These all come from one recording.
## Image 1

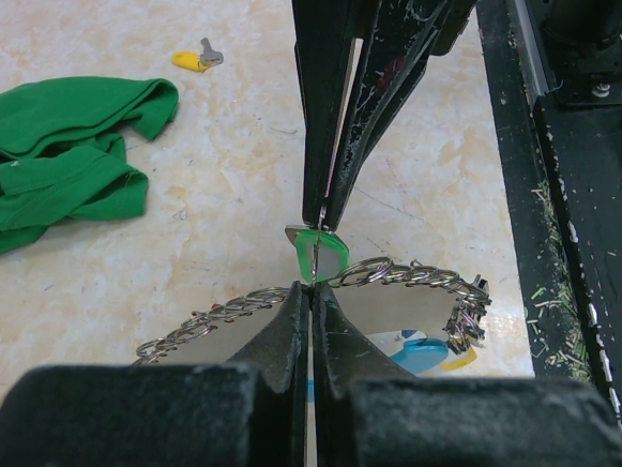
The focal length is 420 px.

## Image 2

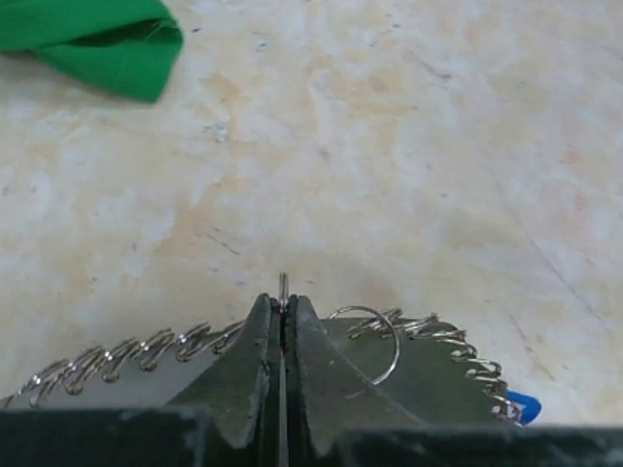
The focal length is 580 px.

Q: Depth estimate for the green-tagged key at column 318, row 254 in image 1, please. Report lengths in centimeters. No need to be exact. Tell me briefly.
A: 15 cm or so.
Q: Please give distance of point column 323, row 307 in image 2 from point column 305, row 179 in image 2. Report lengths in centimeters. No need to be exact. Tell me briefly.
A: It comes to 6 cm.
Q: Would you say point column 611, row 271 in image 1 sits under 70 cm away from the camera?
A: Yes.
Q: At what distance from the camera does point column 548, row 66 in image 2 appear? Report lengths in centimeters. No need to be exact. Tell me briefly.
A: 33 cm, roughly.
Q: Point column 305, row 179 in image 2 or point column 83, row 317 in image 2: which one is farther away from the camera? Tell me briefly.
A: The more distant is point column 305, row 179 in image 2.
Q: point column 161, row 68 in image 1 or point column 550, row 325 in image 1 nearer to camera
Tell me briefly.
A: Point column 550, row 325 in image 1 is nearer.
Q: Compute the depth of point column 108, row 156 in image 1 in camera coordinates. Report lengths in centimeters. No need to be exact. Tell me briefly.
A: The camera is 35 cm from point column 108, row 156 in image 1.
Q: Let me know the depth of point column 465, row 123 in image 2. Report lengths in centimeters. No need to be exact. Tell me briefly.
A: Its depth is about 30 cm.
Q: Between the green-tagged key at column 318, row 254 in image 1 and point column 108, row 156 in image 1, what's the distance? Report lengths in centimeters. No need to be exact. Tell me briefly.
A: It's about 28 cm.
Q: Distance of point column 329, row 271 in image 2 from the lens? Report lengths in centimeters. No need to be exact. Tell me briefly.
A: It's 25 cm away.
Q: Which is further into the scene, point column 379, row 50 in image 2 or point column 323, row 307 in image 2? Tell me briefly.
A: point column 379, row 50 in image 2
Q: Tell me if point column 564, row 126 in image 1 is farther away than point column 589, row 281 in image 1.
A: Yes.
